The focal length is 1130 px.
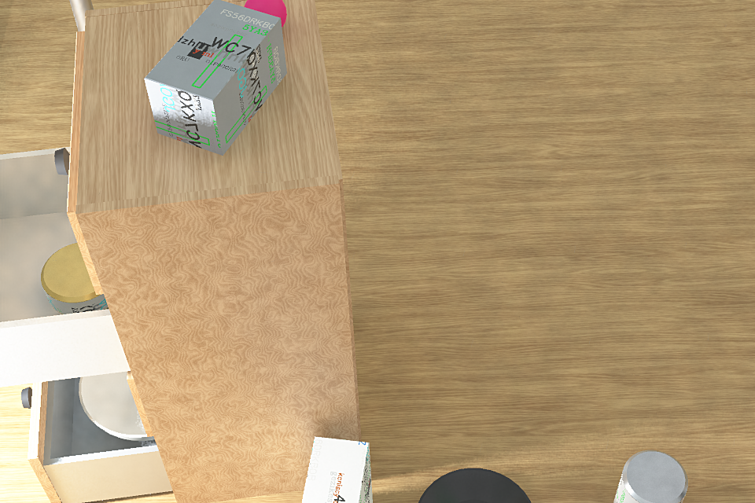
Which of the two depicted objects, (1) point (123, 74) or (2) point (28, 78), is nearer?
(1) point (123, 74)

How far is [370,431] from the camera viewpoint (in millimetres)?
1467

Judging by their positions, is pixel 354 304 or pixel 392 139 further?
pixel 392 139

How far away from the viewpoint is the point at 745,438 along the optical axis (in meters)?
1.447

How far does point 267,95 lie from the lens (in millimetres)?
1064

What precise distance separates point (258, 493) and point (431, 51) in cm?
86.5

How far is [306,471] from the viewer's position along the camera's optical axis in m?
1.380

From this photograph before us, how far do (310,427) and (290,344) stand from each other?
170 millimetres

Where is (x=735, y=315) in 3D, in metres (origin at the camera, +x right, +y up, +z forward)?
(0.496, -0.089, 1.569)

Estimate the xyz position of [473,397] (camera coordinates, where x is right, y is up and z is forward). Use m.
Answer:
(0.126, -0.193, 1.496)

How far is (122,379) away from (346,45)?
747 mm

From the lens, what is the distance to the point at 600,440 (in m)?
1.450

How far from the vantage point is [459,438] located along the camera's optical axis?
4.781 ft

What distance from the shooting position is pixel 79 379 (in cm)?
151.4

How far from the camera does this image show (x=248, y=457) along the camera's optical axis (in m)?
1.337

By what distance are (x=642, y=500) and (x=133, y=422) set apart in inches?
25.40

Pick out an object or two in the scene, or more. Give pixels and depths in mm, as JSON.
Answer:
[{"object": "box", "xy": [217, 76], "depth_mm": 986}]

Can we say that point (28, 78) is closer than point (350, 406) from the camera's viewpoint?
No
